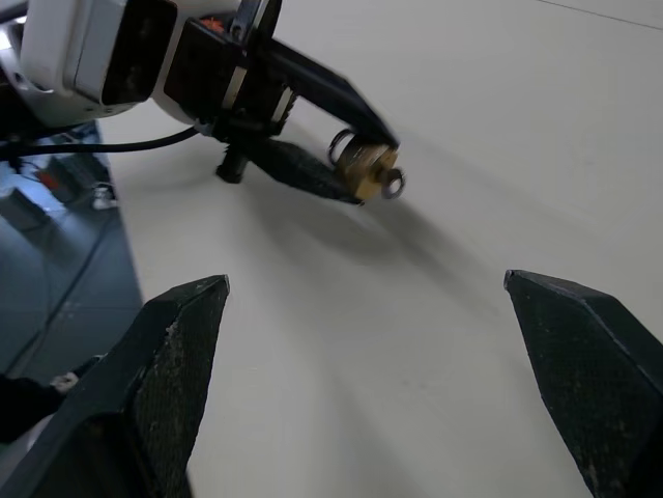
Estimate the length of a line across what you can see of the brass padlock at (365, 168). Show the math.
True size ≈ 2.3 cm
Endpoints: (355, 195), (376, 143)
Size in pixels = √((376 - 355)² + (195 - 143)²) = 56 px
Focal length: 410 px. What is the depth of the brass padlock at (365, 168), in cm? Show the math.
Depth = focal length · true size / size in pixels = 410 · 2.3 / 56 = 16.8 cm
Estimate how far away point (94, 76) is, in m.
0.154
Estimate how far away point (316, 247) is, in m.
0.220
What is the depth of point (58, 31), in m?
0.150
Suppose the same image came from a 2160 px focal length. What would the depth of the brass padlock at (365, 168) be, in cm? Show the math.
Depth = focal length · true size / size in pixels = 2160 · 2.3 / 56 = 88.7 cm
